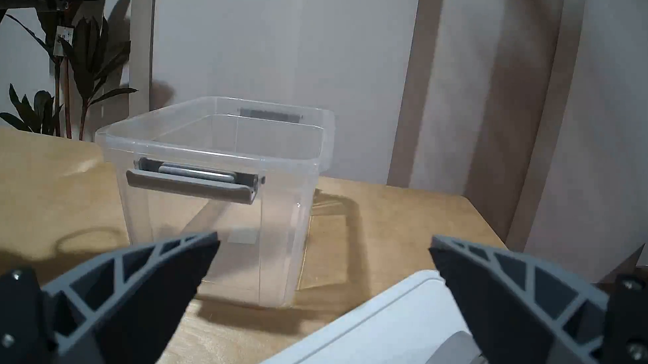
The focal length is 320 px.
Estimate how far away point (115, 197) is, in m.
0.499
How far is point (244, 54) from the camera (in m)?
1.621
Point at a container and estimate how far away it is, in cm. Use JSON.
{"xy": [227, 166], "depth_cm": 23.7}
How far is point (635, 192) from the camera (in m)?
1.514
